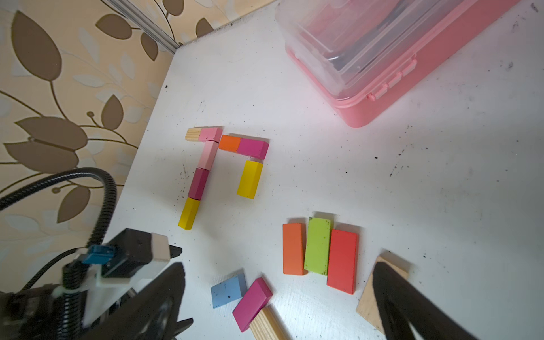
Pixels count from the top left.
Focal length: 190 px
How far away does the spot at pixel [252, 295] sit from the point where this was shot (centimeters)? 26.8 centimeters.
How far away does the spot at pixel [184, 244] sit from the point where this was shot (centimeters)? 38.8 centimeters.
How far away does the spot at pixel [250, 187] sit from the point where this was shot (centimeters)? 32.5 centimeters.
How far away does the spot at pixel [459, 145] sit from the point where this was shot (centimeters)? 20.6 centimeters.
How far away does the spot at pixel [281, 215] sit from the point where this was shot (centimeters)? 29.3 centimeters.
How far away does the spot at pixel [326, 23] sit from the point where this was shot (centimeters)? 19.6 centimeters.
